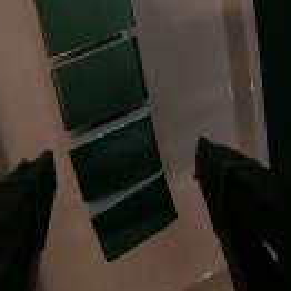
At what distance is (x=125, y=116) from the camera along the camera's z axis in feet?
0.52

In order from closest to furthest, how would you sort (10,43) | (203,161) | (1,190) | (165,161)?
(1,190), (203,161), (10,43), (165,161)

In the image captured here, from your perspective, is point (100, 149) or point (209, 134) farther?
point (209, 134)

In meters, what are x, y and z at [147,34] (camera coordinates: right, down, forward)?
(0.001, -0.045, 0.188)

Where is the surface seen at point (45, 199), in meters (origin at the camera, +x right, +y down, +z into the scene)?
(-0.038, 0.015, 0.129)

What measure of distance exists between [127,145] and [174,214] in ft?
0.11

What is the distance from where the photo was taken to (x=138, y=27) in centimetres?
18.6

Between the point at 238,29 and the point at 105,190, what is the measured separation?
100mm

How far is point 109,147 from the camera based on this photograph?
0.509 feet

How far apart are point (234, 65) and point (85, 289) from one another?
0.13 metres

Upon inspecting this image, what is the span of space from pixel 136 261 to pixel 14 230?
0.426 ft

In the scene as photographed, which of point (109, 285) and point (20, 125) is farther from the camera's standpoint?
point (109, 285)

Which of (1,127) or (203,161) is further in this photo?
(1,127)

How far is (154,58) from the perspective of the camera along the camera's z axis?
0.629ft

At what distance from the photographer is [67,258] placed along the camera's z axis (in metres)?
0.20

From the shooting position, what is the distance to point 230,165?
11.9 cm

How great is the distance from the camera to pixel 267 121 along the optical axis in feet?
0.72

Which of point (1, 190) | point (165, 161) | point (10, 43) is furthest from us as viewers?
point (165, 161)

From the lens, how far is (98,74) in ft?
0.49

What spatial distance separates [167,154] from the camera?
0.20m

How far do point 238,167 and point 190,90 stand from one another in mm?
89

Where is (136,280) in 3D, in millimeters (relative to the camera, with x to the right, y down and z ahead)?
(-6, 63, 219)
